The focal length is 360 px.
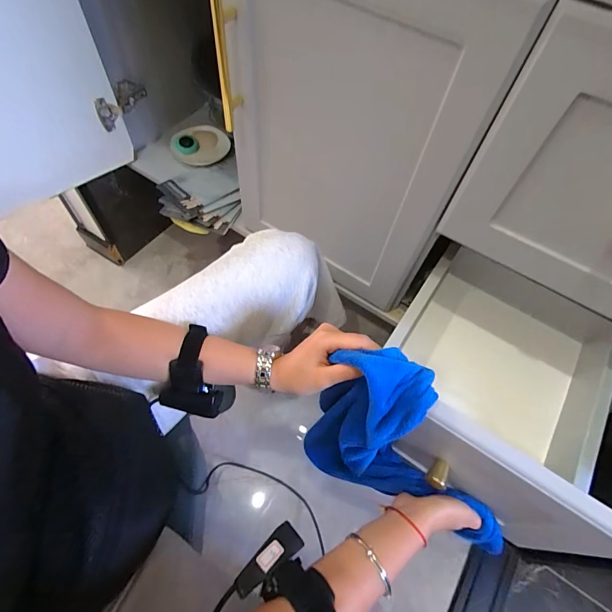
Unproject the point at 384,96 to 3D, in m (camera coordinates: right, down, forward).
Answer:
(0.086, -0.227, 0.396)

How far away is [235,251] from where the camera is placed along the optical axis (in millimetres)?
489

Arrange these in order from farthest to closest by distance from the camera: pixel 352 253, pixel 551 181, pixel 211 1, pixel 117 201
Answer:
pixel 117 201 > pixel 352 253 > pixel 211 1 > pixel 551 181

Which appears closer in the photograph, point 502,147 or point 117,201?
point 502,147

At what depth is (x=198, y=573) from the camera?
388 mm

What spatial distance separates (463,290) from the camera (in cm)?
59.6

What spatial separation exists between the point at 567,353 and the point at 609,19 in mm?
439

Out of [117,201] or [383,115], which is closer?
[383,115]

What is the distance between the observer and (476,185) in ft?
1.247

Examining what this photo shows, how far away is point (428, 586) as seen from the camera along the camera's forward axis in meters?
0.704

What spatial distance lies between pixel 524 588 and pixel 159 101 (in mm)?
1213

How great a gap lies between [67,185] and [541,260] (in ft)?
2.797

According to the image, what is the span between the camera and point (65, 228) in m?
1.052

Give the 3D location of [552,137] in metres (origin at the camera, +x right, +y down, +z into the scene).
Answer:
(0.208, -0.143, 0.309)

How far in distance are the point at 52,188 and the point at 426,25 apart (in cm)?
76.8

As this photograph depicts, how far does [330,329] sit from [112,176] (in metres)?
0.717

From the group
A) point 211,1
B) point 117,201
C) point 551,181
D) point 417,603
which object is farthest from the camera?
point 117,201

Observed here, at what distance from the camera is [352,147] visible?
1.583ft

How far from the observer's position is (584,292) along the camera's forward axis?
0.395 metres

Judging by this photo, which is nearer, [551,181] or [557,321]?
[551,181]

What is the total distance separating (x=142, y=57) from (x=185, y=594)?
0.811 m

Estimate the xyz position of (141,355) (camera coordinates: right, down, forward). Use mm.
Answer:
(-175, 53, 387)

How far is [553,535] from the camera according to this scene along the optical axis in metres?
0.378
